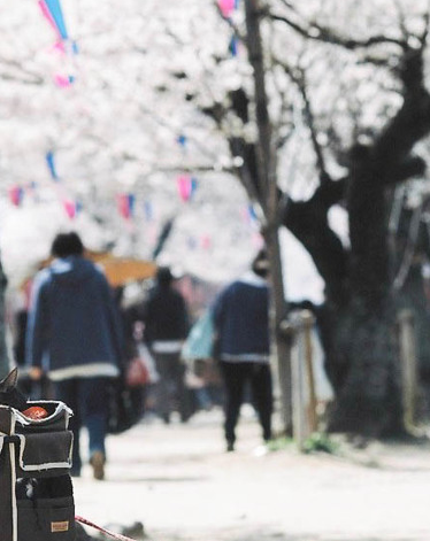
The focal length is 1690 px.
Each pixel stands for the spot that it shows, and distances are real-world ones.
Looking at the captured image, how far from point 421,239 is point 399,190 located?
14.6 ft

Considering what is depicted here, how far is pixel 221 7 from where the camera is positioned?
622 inches

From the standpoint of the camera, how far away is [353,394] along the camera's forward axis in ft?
58.3

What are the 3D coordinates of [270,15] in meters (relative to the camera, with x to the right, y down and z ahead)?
(0.54, -2.45, 16.23)

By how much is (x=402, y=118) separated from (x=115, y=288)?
9678 mm

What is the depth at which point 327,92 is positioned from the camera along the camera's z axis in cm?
2039

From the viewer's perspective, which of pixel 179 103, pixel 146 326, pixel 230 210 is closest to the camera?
pixel 179 103

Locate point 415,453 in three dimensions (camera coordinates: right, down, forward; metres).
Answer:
(1.96, 1.78, 16.57)

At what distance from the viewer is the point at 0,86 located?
65.3ft

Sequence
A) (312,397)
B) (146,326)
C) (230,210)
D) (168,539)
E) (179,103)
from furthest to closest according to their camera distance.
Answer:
(230,210) → (146,326) → (179,103) → (312,397) → (168,539)

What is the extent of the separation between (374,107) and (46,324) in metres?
10.1

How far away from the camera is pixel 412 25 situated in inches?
741

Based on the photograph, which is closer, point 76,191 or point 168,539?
point 168,539

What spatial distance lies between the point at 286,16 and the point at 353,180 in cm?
185

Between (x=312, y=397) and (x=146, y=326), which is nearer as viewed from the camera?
(x=312, y=397)

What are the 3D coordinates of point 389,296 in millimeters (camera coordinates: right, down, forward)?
(1876, 284, 18265)

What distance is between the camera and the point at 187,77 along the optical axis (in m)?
18.3

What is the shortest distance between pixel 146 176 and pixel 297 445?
25.3ft

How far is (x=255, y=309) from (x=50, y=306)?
4.17 metres

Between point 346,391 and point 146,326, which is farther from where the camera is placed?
point 146,326

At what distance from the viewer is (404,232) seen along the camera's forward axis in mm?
26071

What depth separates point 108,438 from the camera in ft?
67.4

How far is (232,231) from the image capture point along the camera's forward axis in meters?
39.3
